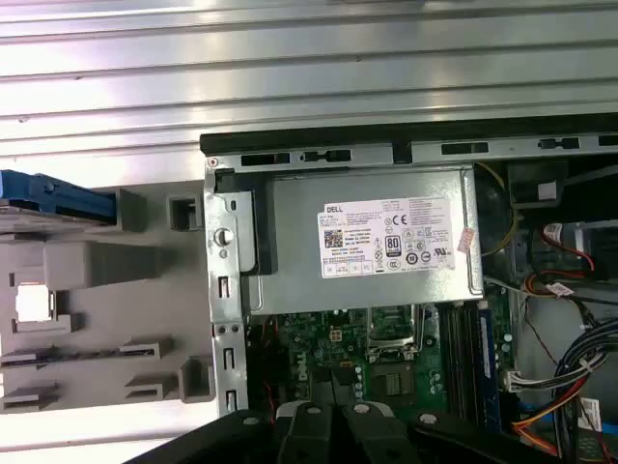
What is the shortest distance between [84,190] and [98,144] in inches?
4.27

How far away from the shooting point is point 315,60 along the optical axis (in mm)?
385

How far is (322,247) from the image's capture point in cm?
21.9

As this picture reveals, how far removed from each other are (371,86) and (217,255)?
268 mm

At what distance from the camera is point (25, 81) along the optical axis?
1.242 feet

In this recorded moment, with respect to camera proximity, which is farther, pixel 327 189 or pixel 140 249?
pixel 140 249

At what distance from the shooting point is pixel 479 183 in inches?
14.72

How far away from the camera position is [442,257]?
0.725 feet

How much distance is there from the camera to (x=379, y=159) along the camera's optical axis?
21.2cm

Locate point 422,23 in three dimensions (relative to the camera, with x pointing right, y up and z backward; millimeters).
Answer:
(118, 219, -389)

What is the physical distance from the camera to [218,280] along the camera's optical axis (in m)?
0.204

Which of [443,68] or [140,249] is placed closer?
[140,249]

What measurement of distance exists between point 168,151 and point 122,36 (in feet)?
0.417

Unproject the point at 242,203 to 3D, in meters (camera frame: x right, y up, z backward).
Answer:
(-0.035, 0.018, -0.207)

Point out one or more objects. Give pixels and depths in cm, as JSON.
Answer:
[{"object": "disk", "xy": [53, 187], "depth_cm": 25.0}]

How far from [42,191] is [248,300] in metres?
0.148

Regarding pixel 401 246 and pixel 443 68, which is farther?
pixel 443 68

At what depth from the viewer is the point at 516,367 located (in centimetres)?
36.6
